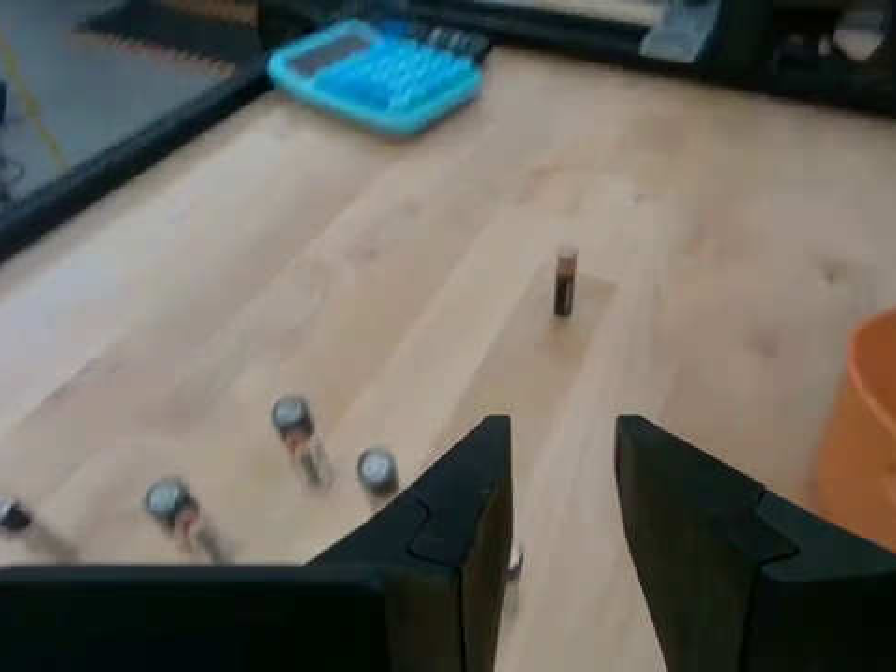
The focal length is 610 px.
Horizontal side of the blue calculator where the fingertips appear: right
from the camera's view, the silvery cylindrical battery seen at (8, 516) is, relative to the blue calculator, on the left.
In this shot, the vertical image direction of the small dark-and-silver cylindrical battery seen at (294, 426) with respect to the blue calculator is down.
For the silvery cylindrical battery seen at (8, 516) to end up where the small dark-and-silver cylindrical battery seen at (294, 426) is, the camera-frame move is 3.7in right, 1.2in up and 0.8in forward.
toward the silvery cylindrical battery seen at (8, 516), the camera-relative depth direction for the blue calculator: closer
